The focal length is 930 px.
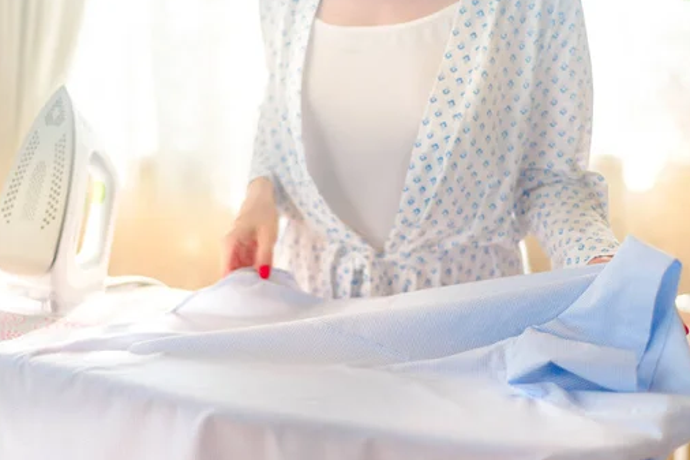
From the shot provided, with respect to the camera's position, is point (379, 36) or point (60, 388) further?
point (379, 36)

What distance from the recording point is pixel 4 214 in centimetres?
109

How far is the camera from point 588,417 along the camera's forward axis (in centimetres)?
66

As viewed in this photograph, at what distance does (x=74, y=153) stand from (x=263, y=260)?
0.88 feet

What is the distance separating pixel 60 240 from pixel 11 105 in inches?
32.8

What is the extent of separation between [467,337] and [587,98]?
0.39 metres

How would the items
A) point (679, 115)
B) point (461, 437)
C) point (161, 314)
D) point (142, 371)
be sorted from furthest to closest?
point (679, 115), point (161, 314), point (142, 371), point (461, 437)

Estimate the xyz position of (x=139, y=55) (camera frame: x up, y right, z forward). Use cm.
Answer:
(36, -42, 192)

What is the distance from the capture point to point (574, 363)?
711mm

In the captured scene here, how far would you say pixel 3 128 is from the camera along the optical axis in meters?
1.83

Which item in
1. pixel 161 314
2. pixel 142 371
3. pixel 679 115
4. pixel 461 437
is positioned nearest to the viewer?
pixel 461 437

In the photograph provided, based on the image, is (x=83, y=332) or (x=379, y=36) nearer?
(x=83, y=332)

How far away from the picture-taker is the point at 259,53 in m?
1.88

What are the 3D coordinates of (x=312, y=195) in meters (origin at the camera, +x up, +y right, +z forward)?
(0.04, -0.04, 1.10)

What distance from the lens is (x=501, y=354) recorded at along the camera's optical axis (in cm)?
78

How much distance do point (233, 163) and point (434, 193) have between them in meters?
0.96

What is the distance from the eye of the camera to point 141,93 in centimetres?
193

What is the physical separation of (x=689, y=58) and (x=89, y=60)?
1.18 m

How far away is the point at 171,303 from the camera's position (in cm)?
116

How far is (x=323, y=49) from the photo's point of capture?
111 centimetres

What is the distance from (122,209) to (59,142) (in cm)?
88

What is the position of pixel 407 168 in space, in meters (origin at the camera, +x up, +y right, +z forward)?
(0.07, 0.07, 1.09)
